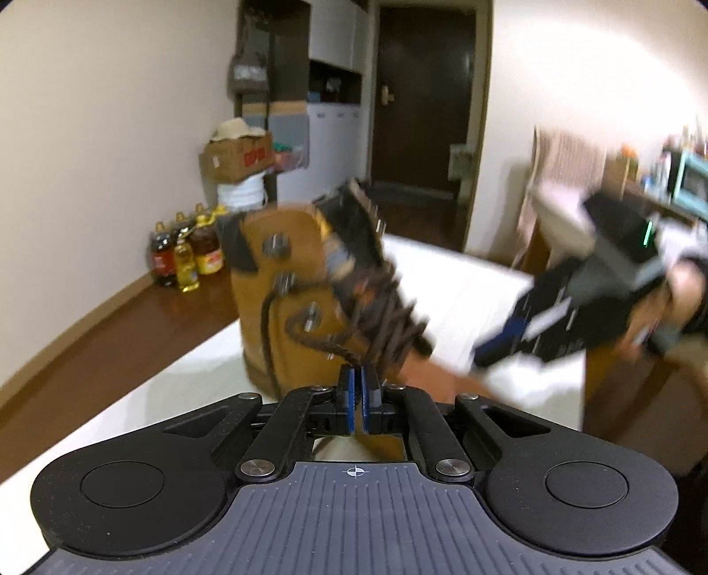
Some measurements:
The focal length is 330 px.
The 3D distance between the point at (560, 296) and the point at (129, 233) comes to 1.91 m.
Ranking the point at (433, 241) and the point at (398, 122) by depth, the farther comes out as the point at (398, 122).
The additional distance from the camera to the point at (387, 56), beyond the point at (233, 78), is 1.33 m.
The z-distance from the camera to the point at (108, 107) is 1.08 m.
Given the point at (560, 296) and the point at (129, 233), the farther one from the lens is the point at (129, 233).
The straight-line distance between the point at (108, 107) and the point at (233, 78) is 0.96 m.
